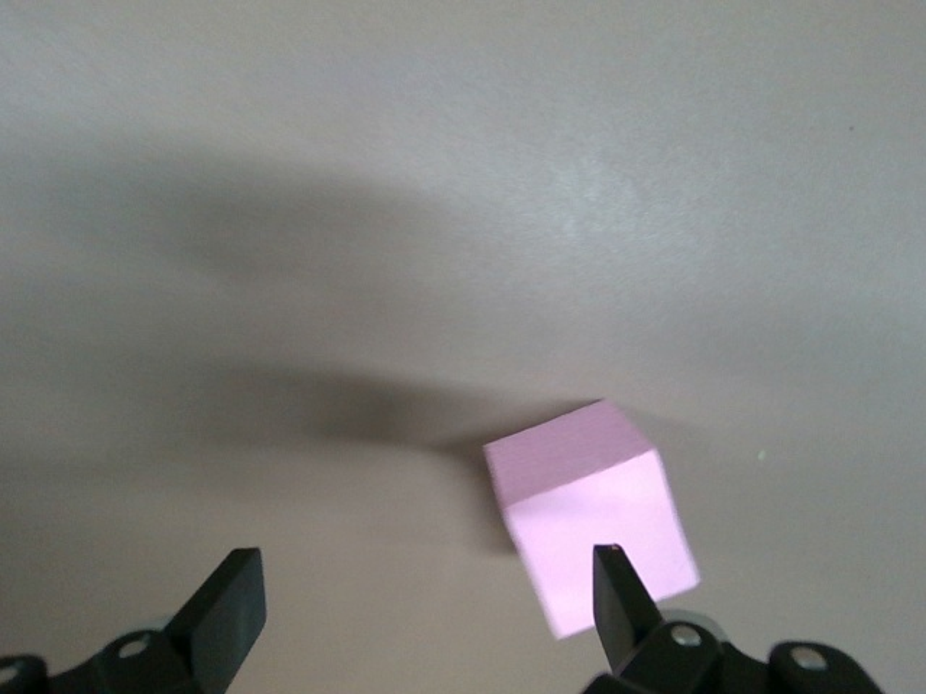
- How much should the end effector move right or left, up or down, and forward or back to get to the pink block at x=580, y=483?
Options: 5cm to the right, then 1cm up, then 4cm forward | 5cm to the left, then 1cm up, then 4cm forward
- 5cm to the right, then 1cm up, then 4cm forward
